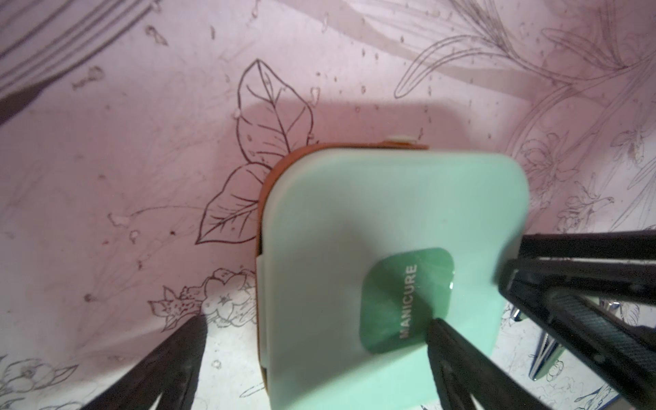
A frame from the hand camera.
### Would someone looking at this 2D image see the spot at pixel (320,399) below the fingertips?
Yes

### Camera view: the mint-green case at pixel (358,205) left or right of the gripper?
Right

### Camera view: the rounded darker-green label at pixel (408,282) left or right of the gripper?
Right

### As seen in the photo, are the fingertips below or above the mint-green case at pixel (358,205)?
Below

